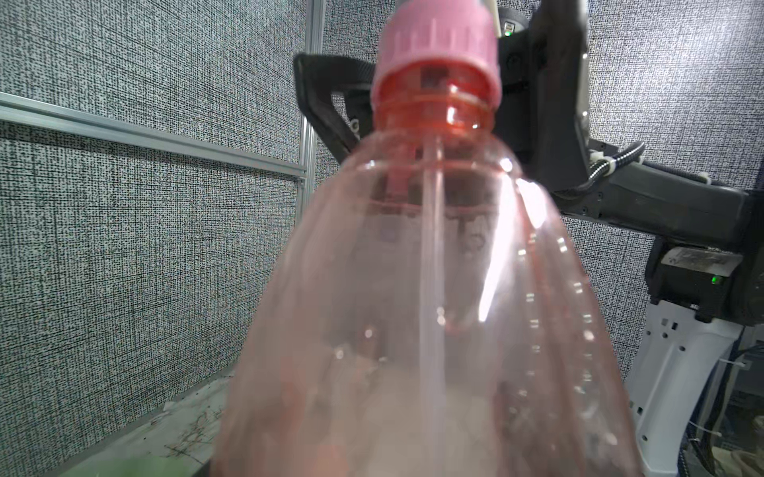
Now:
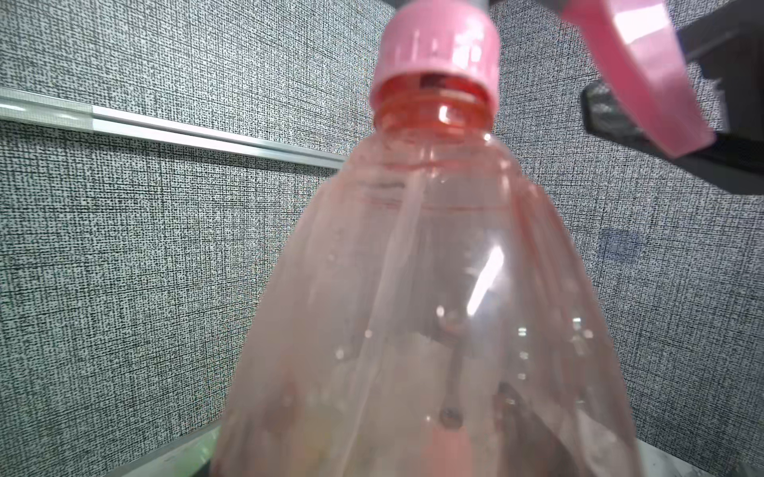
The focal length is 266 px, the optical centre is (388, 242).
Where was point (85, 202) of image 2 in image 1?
out of view
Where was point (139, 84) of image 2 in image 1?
out of view
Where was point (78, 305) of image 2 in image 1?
out of view
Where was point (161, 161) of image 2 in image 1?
out of view
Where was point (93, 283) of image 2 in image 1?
out of view
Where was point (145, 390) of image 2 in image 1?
out of view
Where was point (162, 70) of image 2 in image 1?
out of view
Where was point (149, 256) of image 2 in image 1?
out of view
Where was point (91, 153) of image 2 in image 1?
out of view
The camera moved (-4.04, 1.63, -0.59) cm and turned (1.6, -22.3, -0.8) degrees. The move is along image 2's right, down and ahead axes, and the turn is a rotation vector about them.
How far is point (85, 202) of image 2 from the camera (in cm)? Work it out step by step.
Same point in image 1: out of view, so can't triangulate
Depth by eye ~ 33.7 cm
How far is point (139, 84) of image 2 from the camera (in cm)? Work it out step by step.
Same point in image 1: out of view, so can't triangulate
Depth by eye ~ 35.2 cm
